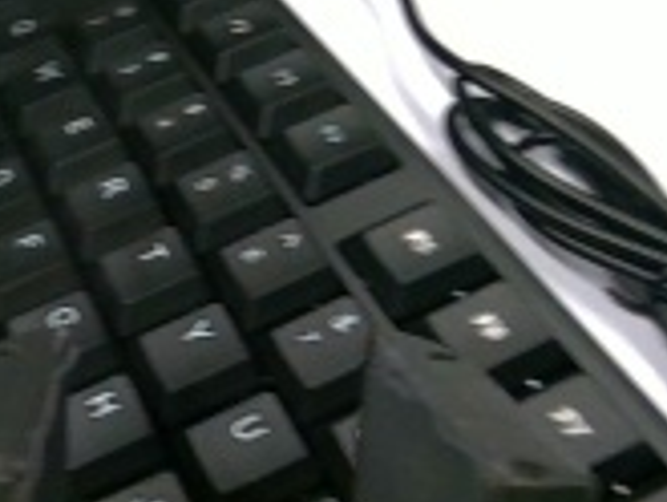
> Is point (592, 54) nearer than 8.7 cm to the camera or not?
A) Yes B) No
B
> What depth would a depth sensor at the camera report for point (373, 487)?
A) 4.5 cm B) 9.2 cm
B
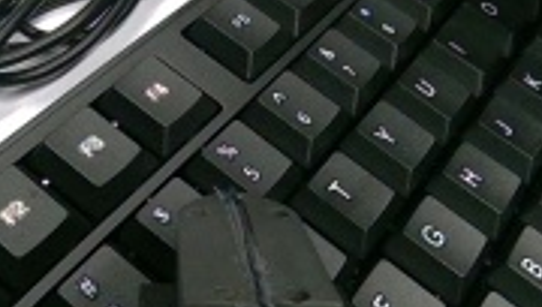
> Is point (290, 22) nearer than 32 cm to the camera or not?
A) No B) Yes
B
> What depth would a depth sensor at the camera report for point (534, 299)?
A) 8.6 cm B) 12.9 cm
B
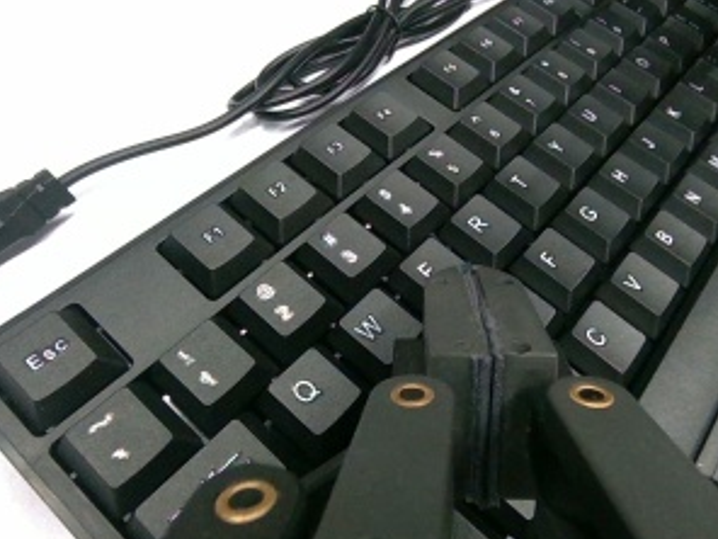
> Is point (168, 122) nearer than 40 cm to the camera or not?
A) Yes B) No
A
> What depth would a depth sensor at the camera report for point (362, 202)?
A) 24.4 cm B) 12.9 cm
B
